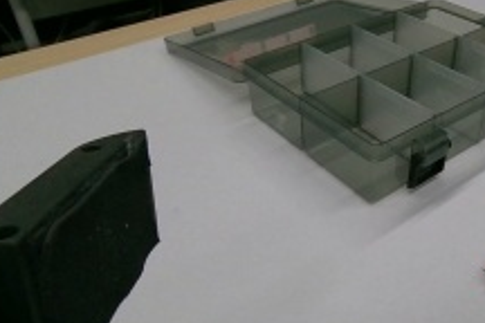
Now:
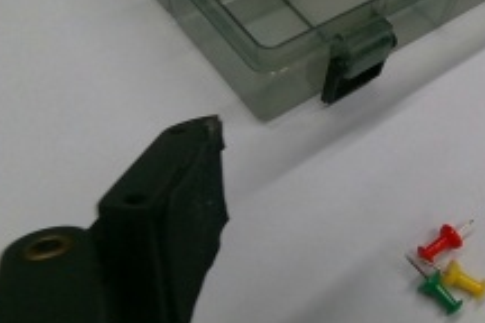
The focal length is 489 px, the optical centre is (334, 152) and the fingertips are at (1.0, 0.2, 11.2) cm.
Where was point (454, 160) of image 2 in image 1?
out of view
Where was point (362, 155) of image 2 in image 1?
[440, 217]
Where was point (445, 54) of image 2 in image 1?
out of view
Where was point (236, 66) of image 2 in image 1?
[352, 168]
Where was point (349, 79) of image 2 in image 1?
[425, 167]
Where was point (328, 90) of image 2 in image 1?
[412, 179]
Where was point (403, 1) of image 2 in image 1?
[451, 118]
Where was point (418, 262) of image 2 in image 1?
out of view
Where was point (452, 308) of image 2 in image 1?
out of view
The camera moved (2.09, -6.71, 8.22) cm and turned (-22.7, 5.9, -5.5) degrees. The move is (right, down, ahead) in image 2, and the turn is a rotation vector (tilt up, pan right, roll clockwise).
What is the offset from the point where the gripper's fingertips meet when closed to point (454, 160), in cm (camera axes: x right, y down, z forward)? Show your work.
Match in image 1: out of view, so can't triangulate
Depth ≈ 18.4 cm
Right of the camera = (x − centre x) × depth ÷ focal length = (454 − 334) × 18.4 ÷ 489 = 4.5 cm
Down from the camera = (y − centre y) × depth ÷ focal length = (160 − 152) × 18.4 ÷ 489 = 0.3 cm
From the fingertips = (right, down, depth) − fingertips = (4.5, 0.3, 18.4) − (1.0, 0.2, 11.2) = (3.5, 0.1, 7.2) cm
Between the fingers? no
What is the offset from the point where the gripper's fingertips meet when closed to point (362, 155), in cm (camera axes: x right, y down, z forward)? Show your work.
Match in image 1: (440, 217)
Lens distortion: small
Corrected for the turn = (440, 217) rotated by (22.7, -5.9, 5.5) degrees = (392, 28)
Parallax in y = 28 − 155 = -127 px
Pixels from centre = 28 − 152 = -124 px
Depth = (focal length × move down − pixels from centre × move ahead) ÷ parallax = (489 × (-6.71) − (-124) × 8.22) ÷ (-127) = (-3281.19 − (-1019.28)) ÷ (-127) = -2261.91 ÷ (-127) = 17.8 cm
Right of the camera = (x − centre x) × depth ÷ focal length = (362 − 334) × 17.8 ÷ 489 = 1.0 cm
Down from the camera = (y − centre y) × depth ÷ focal length = (155 − 152) × 17.8 ÷ 489 = 0.1 cm
From the fingertips = (right, down, depth) − fingertips = (1.0, 0.1, 17.8) − (1.0, 0.2, 11.2) = (0.0, -0.1, 6.6) cm
Between the fingers? no
